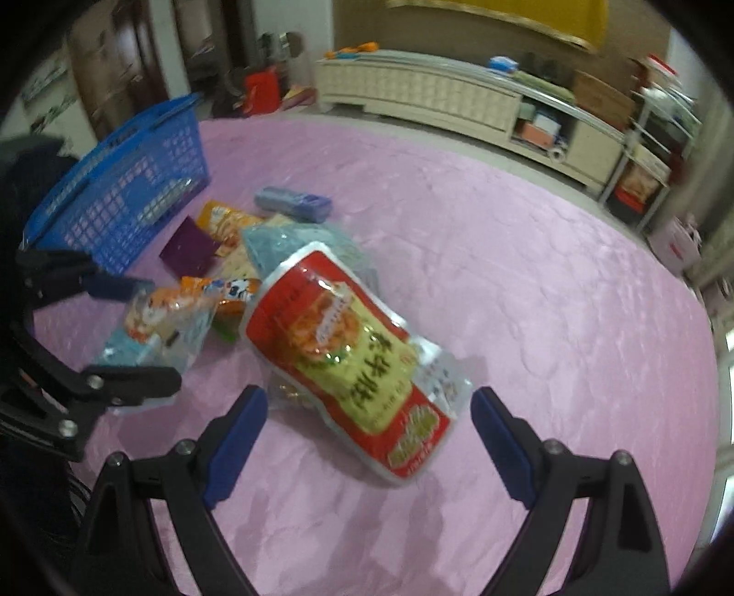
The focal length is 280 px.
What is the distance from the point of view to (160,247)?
0.259 metres

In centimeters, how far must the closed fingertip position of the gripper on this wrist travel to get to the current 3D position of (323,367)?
2.9

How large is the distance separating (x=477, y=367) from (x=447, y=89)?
55.61 inches

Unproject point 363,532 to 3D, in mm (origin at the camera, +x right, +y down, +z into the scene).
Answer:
(-4, 141, 139)

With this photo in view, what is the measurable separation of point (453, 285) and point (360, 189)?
15.8 centimetres

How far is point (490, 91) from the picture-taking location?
91.6 cm

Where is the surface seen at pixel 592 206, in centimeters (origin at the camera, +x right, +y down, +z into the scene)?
(108.9, -51.4, 98.1)

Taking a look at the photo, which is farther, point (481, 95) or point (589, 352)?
point (481, 95)

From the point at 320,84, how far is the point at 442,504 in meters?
1.834

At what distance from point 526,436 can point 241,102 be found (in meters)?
2.077

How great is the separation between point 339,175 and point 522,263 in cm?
23.2

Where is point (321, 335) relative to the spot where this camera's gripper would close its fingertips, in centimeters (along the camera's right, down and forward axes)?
(-2.6, -2.4, 1.5)

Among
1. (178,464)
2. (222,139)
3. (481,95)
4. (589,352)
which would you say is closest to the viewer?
(178,464)

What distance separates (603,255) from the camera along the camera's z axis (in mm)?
255

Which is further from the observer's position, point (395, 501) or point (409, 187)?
point (409, 187)

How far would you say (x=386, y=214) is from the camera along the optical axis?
27.5 cm

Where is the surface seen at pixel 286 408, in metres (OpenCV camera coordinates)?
(-0.057, 0.067, 0.181)

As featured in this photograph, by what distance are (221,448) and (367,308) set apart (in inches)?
4.31

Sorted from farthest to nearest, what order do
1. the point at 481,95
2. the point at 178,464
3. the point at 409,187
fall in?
the point at 481,95, the point at 409,187, the point at 178,464

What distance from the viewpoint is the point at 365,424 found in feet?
0.478

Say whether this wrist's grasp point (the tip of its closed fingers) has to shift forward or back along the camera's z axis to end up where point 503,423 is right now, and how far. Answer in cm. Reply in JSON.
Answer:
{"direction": "back", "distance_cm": 4.7}

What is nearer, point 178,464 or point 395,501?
point 178,464

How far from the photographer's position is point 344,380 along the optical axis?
14.5 centimetres

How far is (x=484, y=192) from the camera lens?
0.982ft

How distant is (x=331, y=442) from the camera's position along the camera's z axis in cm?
17.0

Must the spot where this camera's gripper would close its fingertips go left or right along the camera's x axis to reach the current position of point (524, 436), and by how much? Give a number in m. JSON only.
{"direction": "right", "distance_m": 0.049}

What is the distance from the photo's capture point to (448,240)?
25.7cm
